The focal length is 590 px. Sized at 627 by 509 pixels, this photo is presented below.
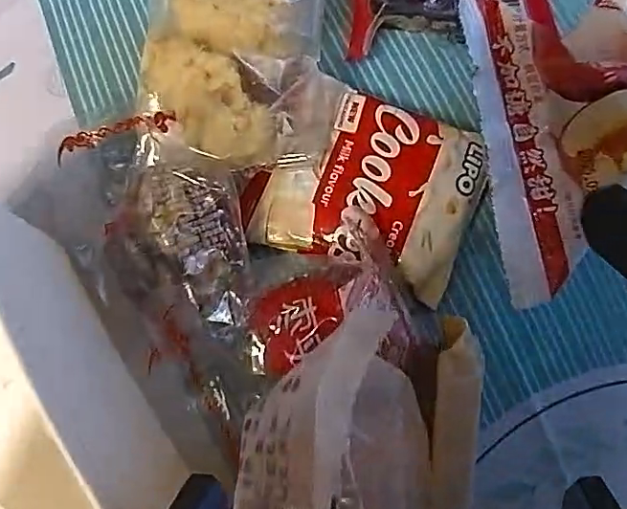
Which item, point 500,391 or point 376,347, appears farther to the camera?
point 500,391

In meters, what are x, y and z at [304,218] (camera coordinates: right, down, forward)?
(-0.003, -0.012, 0.204)

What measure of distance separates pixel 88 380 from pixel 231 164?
0.269 ft

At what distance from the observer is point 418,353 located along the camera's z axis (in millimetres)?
160

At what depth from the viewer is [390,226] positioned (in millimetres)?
200

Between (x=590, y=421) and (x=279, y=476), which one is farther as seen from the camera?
(x=590, y=421)

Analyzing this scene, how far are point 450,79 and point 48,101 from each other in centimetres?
16.5

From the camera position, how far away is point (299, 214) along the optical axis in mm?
205

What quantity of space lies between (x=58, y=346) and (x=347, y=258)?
0.311 ft

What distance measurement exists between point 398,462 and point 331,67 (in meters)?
0.161

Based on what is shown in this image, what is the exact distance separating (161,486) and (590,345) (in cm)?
16.4

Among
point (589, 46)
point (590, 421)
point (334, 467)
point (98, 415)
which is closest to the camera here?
point (334, 467)

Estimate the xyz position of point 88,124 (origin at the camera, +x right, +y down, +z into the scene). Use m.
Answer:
(-0.092, -0.054, 0.224)

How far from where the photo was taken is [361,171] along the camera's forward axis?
20.3cm

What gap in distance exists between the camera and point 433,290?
20.1cm

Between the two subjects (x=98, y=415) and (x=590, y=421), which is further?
(x=590, y=421)

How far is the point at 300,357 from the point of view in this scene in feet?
0.578

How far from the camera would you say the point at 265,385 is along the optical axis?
188 millimetres

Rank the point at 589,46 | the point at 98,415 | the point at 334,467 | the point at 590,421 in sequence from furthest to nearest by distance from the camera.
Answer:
the point at 590,421 > the point at 589,46 > the point at 98,415 > the point at 334,467

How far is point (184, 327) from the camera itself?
19.1 centimetres

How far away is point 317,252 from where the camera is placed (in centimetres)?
20.2

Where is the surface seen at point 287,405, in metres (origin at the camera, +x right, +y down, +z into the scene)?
(-0.006, 0.031, 0.120)

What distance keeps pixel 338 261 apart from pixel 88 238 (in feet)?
0.318
